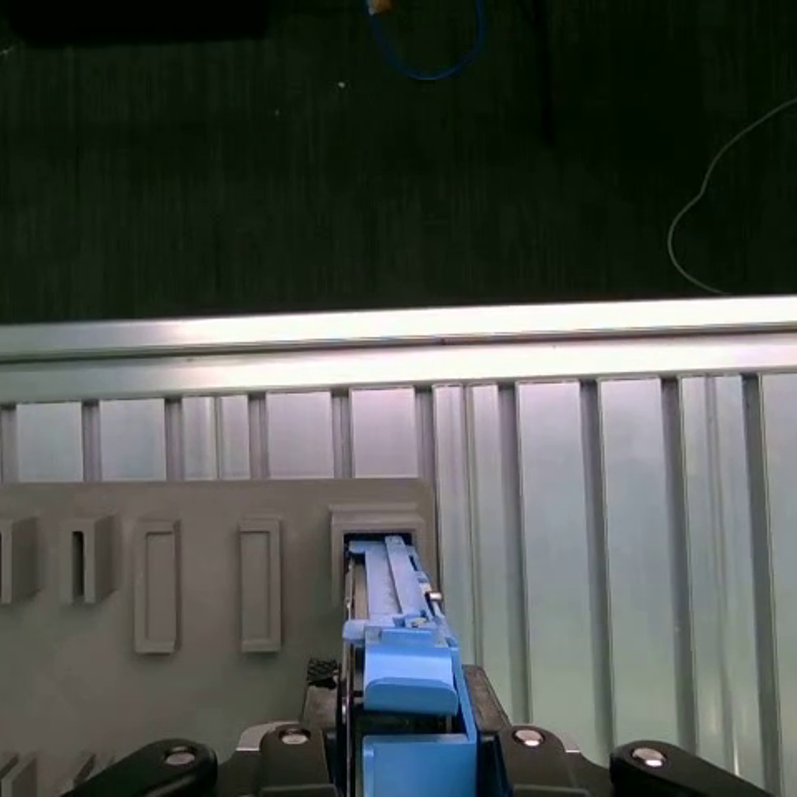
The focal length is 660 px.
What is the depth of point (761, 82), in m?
1.16
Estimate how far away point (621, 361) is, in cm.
31.7
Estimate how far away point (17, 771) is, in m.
0.29
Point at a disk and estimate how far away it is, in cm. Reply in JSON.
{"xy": [396, 666], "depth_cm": 12.7}
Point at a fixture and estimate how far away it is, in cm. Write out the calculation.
Position in the image: (206, 530)
Endpoints: (209, 482), (214, 747)
Apparent size = sqrt((214 - 209)^2 + (747 - 482)^2) = 265 px
Real size: about 12.3 cm
Depth = focal length * real size / apparent size = 660 * 12.3 / 265 = 30.6 cm
